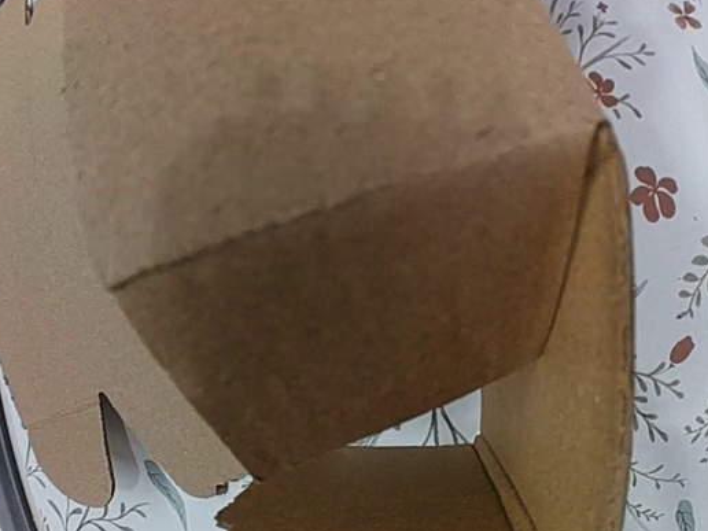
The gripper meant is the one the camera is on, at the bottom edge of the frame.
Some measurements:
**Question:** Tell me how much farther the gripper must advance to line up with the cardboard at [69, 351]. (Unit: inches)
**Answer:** 2.2 in from the fingertips.

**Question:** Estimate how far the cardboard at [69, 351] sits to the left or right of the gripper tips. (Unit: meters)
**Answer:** That's 0.112 m to the left.

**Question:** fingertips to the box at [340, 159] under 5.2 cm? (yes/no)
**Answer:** No

